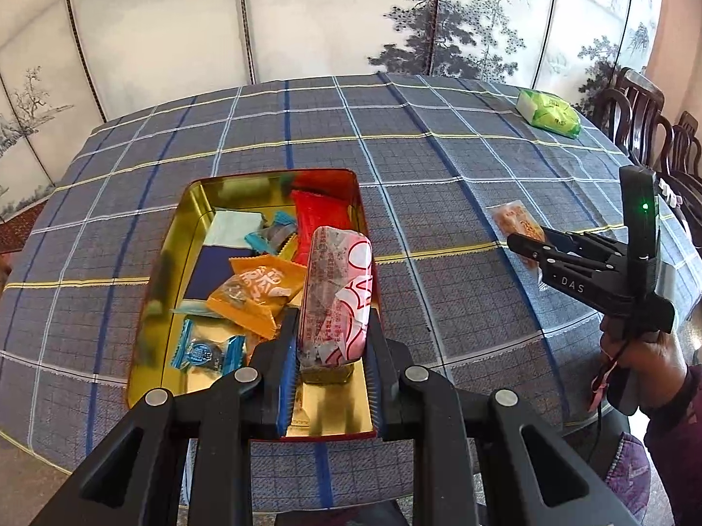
Along the camera's depth axis, the red packet relative to the pink-and-white snack pack is farther.
For the gold-lined tin at (161, 299) to get to the pink-and-white snack pack, it must be dragged across the image to the right.
Moving the red packet over to the gold-lined tin at (161, 299) requires a horizontal shift in the frame to the left.
Pushing the gold-lined tin at (161, 299) to the pink-and-white snack pack moves it, in depth from the camera, closer
the depth move for the orange wrapper to reach the pink-and-white snack pack, relative to the camera, is closer
The answer for where the pink-and-white snack pack is vertically in the image relative to the red packet is down.
